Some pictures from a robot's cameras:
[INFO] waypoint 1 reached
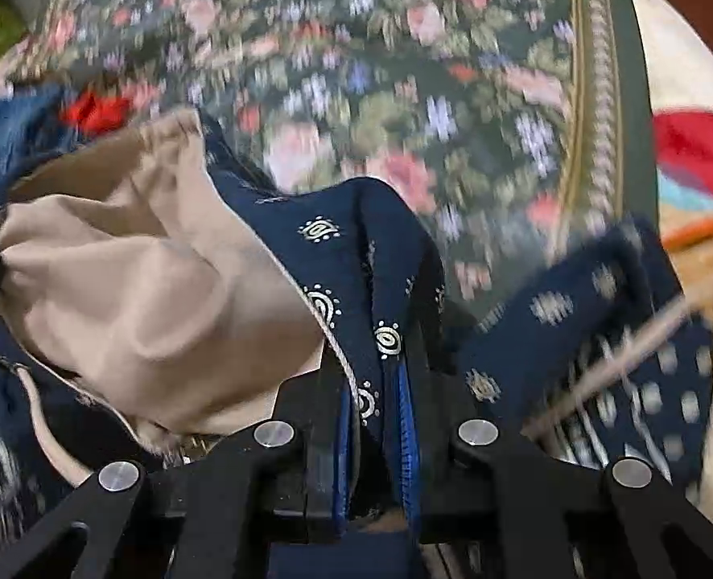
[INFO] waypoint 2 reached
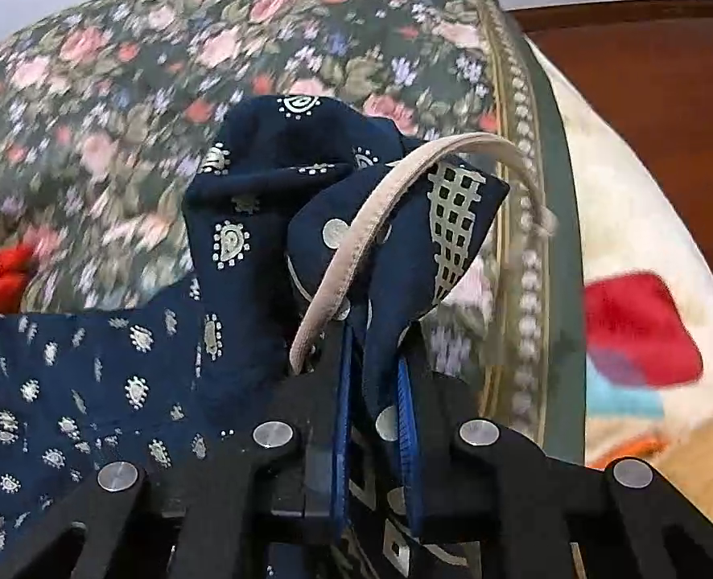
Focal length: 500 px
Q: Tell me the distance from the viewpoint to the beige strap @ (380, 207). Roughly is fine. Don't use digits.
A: Eleven centimetres.
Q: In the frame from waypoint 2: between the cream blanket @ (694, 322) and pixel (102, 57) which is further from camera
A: Pixel (102, 57).
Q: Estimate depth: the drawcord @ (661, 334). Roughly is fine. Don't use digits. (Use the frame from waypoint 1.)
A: Seventeen centimetres.
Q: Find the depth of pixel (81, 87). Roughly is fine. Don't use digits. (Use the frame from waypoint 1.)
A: Forty-eight centimetres.
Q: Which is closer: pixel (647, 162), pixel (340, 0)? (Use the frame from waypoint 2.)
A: Pixel (340, 0).
